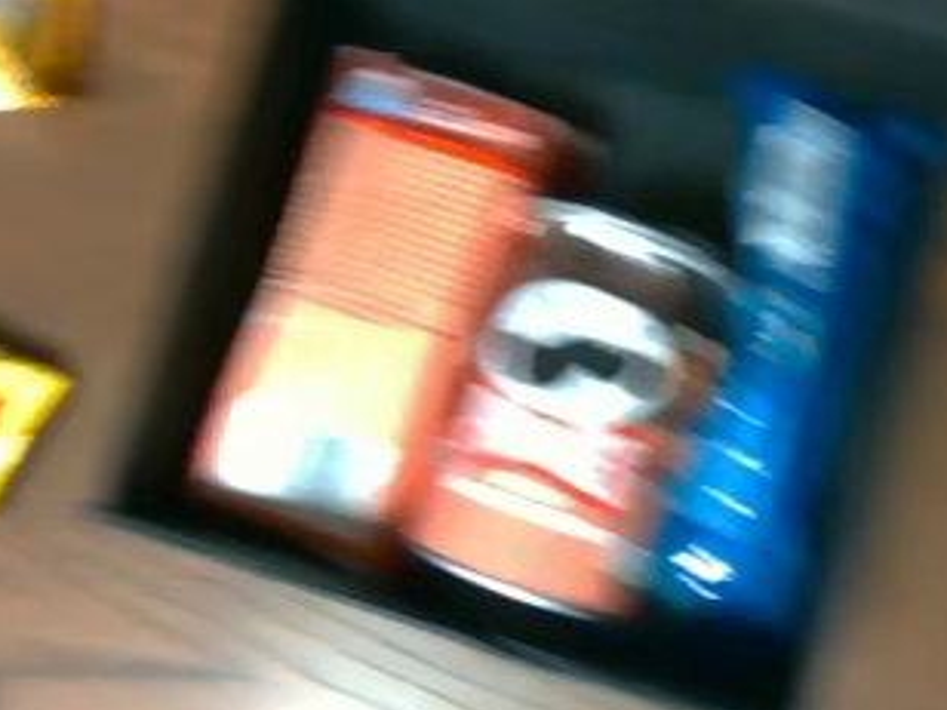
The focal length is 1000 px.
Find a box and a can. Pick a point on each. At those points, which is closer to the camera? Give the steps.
Box: pixel (585, 29), depth ≈ 29.5 cm
Can: pixel (598, 351), depth ≈ 26.0 cm
Compare the depths: 26.0 < 29.5
Closer to the camera: can
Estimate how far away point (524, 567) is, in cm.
26.2
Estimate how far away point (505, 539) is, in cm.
26.1
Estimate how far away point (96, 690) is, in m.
0.34
